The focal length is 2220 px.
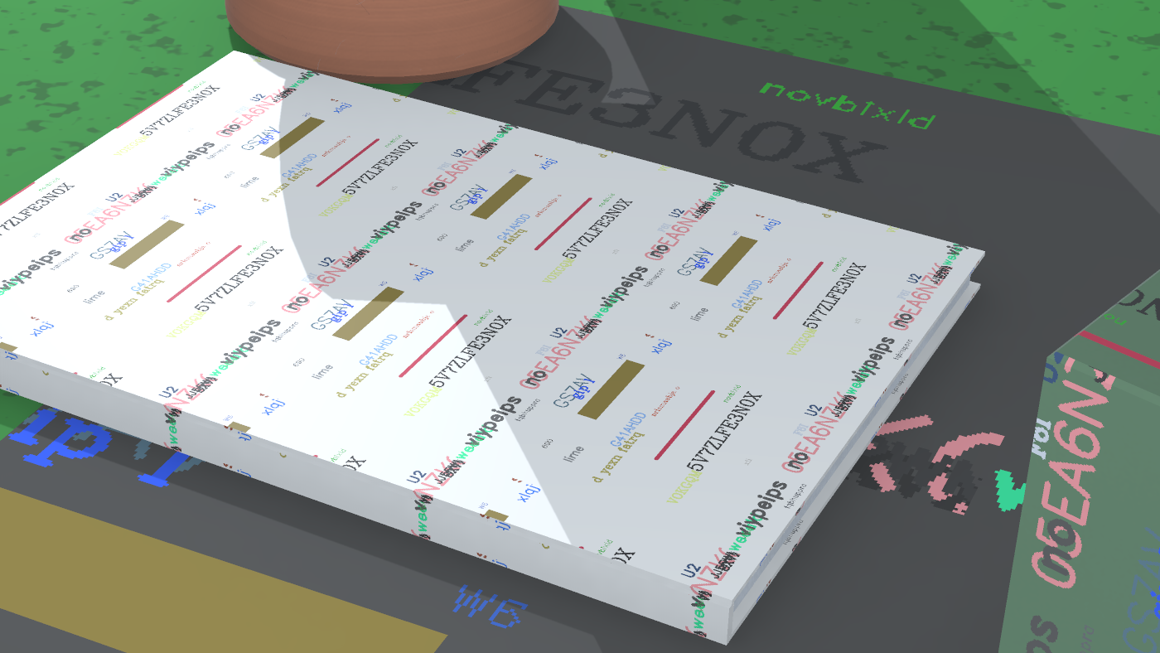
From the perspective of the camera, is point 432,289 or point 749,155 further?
point 749,155

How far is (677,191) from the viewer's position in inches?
19.05

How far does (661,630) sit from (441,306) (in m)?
0.10

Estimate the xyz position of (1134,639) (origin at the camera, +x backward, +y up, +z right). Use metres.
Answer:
(-0.290, -0.041, 0.073)

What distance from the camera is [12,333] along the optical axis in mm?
431

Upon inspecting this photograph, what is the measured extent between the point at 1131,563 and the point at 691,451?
0.421 ft

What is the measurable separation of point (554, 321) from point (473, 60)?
0.12 metres

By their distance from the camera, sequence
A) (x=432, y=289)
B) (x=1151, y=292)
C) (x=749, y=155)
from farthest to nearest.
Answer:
1. (x=749, y=155)
2. (x=432, y=289)
3. (x=1151, y=292)

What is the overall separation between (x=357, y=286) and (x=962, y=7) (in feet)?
0.71

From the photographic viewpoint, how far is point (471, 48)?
21.29 inches

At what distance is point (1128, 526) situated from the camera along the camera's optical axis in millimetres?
283

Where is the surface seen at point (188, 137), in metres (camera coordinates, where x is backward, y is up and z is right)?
(-0.499, 0.042, -0.088)

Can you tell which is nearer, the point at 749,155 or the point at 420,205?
the point at 420,205

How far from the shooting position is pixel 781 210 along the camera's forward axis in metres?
0.48

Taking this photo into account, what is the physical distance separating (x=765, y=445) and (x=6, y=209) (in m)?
0.17

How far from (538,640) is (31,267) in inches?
5.75

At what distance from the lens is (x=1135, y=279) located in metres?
0.47

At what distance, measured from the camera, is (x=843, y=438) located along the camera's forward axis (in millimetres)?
408

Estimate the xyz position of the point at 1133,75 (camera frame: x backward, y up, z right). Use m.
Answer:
(-0.558, 0.063, 0.139)

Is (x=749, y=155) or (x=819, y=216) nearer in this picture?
(x=819, y=216)

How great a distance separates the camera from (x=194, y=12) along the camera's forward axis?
577 millimetres

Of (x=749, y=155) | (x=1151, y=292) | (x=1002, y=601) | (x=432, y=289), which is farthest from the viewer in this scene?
(x=749, y=155)

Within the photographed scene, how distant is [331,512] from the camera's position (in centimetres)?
40.0
